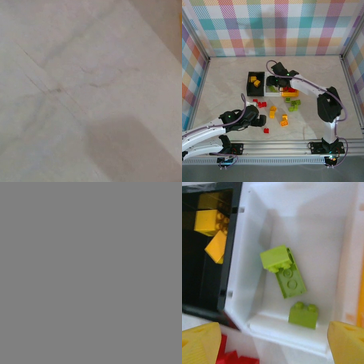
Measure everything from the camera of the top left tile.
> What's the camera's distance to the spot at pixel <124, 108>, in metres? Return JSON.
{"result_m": 0.197}
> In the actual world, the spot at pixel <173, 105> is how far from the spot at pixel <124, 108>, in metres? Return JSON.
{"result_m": 0.033}
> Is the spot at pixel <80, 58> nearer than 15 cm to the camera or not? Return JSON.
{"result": false}
